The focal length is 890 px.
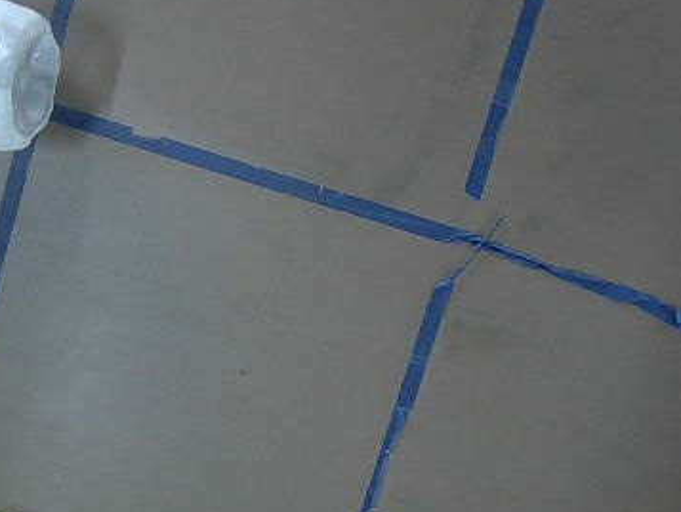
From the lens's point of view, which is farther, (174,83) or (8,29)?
(174,83)

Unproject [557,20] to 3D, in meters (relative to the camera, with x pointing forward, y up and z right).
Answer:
(0.471, 0.127, 0.117)

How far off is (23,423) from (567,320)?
315 mm

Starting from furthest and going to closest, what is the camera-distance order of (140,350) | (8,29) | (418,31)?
(140,350), (418,31), (8,29)

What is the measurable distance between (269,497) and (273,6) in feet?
0.91

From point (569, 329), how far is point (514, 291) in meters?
0.04

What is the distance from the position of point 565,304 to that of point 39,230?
0.975ft

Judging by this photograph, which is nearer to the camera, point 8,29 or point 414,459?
point 8,29

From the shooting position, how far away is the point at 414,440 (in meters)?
0.50

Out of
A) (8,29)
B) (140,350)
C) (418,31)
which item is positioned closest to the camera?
(8,29)

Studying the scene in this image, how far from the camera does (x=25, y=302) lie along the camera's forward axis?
0.51 metres

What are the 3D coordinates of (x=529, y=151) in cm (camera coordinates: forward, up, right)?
(48.1, 5.7, 10.3)

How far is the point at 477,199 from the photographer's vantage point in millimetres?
486

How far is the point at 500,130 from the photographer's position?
480 millimetres

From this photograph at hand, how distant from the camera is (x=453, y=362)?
1.633ft

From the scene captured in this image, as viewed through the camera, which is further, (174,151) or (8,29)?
(174,151)

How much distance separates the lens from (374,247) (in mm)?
492

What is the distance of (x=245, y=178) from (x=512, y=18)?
0.17 metres

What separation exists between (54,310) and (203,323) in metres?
0.09

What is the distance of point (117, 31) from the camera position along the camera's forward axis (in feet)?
1.60

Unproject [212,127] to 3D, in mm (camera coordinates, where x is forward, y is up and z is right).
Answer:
(490, 71, -70)

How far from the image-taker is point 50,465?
0.52 meters

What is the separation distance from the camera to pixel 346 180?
1.604 feet
